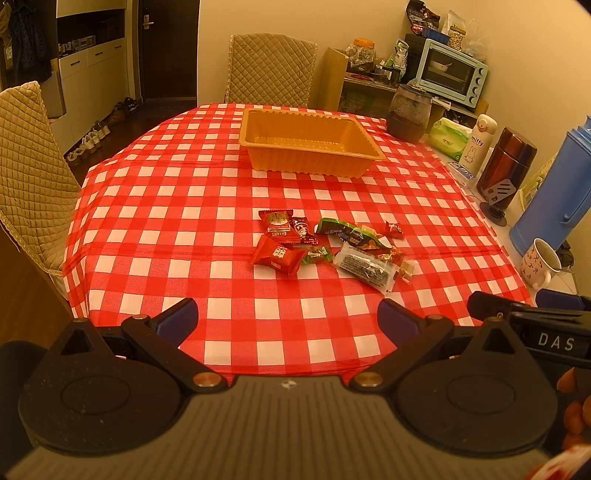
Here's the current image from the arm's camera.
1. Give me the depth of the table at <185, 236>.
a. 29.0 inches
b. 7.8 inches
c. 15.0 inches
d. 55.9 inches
c
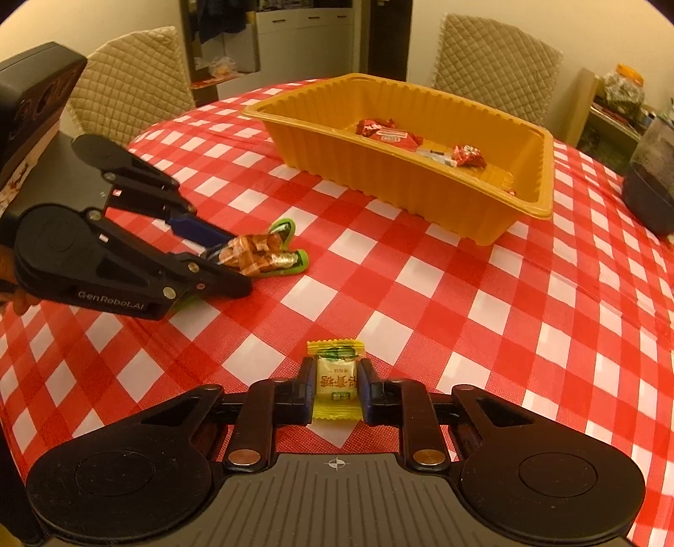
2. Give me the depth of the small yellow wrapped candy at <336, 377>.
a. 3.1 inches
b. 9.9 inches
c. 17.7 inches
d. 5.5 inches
d
